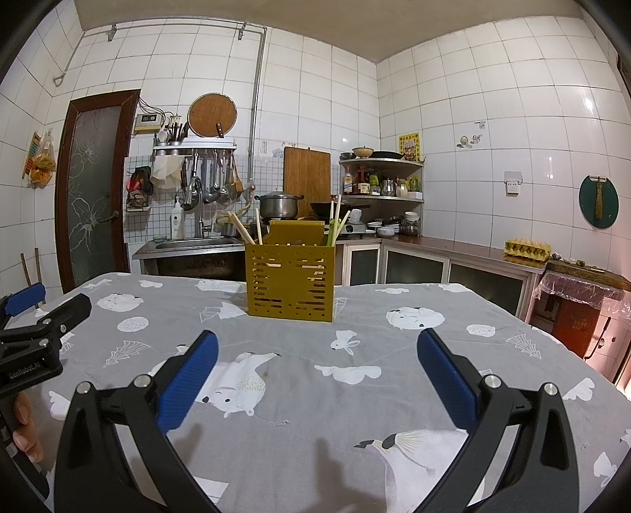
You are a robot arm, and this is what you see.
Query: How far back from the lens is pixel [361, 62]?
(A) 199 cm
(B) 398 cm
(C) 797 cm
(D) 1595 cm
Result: A
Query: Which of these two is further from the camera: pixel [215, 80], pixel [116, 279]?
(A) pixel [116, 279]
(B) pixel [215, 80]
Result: B
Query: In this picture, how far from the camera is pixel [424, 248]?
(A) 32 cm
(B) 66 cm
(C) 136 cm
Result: C
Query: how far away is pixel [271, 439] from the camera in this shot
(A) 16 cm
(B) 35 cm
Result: A
